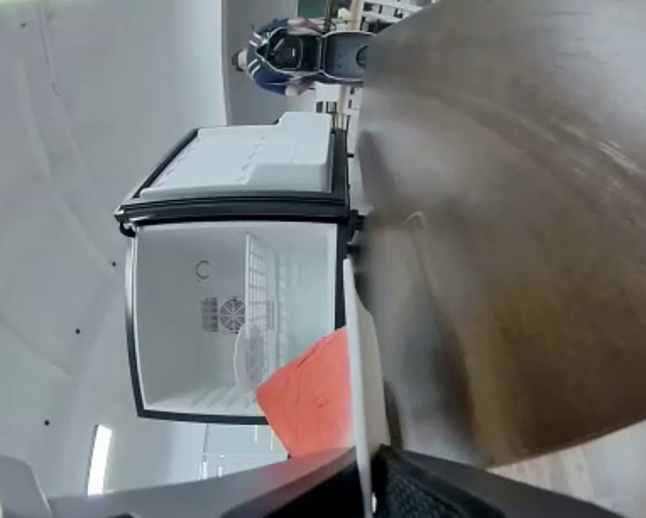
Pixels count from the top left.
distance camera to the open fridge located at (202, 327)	0.686 m.
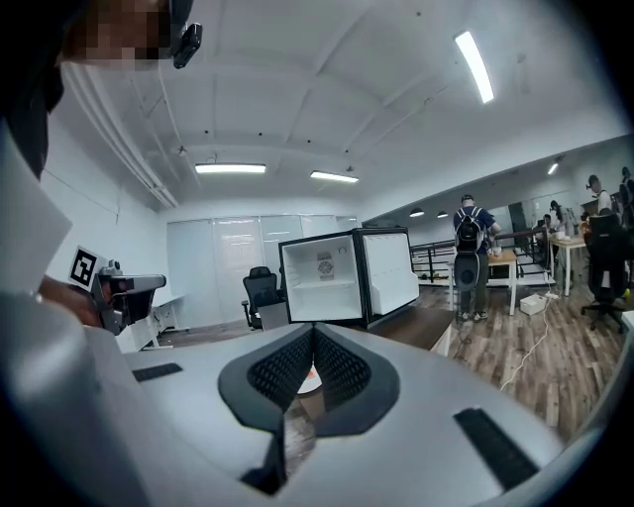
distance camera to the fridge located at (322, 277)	0.963 m.
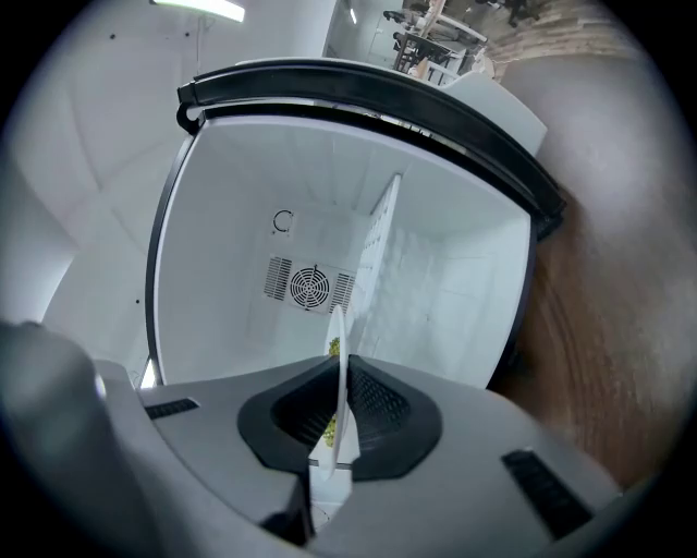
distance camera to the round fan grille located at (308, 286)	0.331 m.
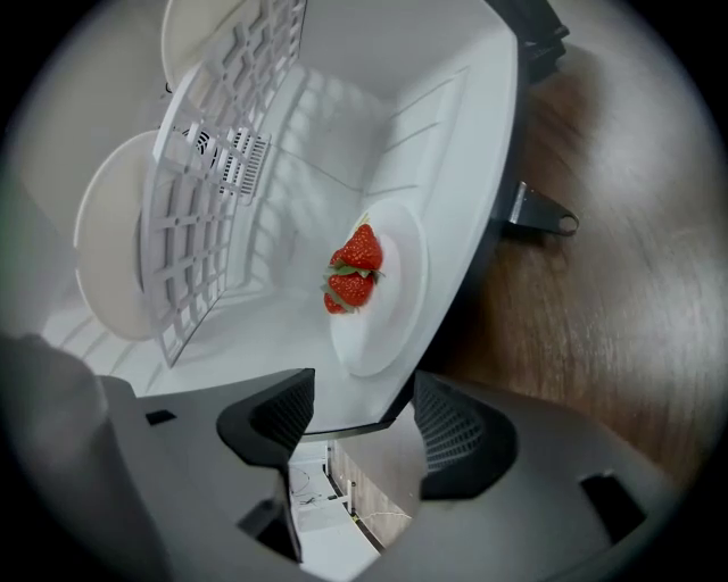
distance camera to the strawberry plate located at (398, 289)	0.130 m.
